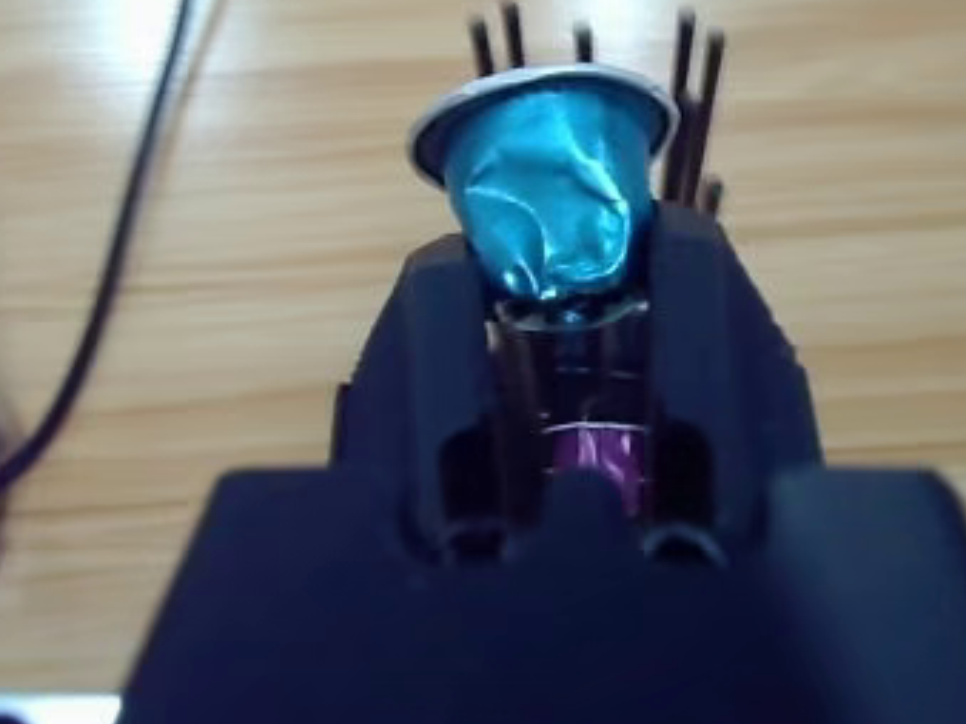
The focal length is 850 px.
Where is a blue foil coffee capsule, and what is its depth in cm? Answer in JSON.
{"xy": [537, 152], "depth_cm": 10.3}
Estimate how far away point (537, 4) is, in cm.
43.3
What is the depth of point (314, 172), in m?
0.383
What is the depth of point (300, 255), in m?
0.363
